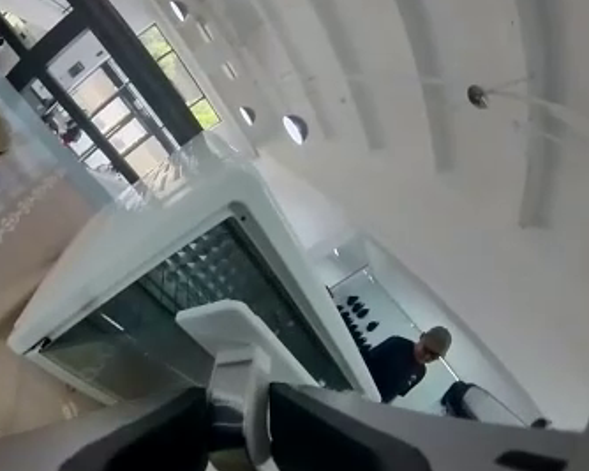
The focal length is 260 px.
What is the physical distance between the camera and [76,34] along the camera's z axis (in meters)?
0.397

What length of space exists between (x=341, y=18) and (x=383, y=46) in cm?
80.9

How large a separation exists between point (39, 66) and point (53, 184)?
0.347m

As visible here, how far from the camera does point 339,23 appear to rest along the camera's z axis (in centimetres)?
347.1

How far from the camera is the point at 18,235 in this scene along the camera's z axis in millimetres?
221

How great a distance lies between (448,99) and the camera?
116.73 inches

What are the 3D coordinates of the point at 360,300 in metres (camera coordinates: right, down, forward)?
(1.276, 1.223, 5.044)

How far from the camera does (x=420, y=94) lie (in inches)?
130.04

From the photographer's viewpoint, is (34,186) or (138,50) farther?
(138,50)

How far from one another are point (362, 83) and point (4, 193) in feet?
15.695

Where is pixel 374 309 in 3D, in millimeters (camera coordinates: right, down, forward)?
(1490, 1330, 4815)

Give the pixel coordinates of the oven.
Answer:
[127,260]

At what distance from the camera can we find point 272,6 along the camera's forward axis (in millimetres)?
4009

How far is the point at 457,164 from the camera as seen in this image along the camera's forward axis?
138.37 inches

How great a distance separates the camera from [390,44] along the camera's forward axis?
3102 millimetres

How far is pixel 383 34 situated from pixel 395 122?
136.6 centimetres
